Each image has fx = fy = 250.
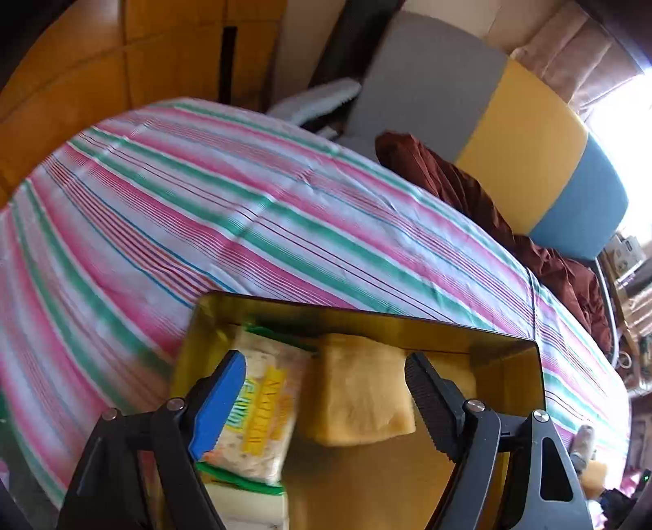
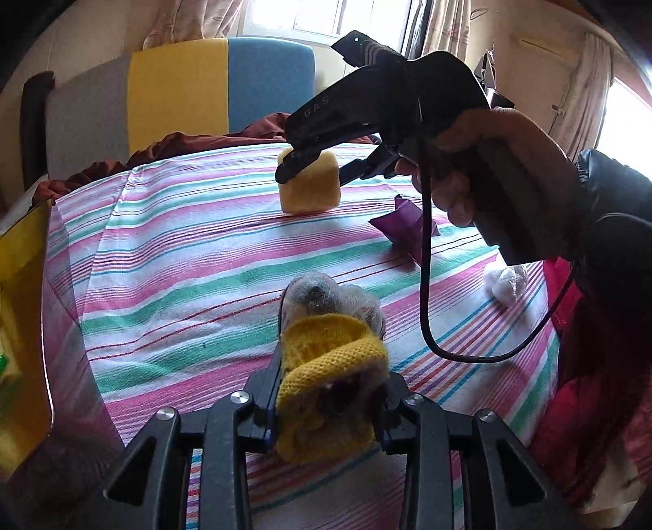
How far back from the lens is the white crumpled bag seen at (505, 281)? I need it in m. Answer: about 0.171 m
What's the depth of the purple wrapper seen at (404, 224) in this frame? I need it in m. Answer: about 0.195 m
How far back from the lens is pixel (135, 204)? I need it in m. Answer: about 0.223 m
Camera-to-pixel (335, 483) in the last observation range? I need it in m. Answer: about 0.082 m
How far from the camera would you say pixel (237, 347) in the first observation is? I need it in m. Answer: about 0.149 m
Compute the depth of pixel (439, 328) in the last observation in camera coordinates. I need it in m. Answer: about 0.155 m
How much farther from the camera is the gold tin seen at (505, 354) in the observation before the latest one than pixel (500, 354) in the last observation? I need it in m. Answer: 0.045 m
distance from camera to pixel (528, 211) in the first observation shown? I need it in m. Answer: about 0.626 m
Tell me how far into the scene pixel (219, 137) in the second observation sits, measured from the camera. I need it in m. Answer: about 0.390 m
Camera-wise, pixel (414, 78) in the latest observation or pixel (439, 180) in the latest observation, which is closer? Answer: pixel (414, 78) in the latest observation
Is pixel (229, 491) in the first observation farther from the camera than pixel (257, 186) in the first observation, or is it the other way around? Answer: pixel (257, 186) in the first observation
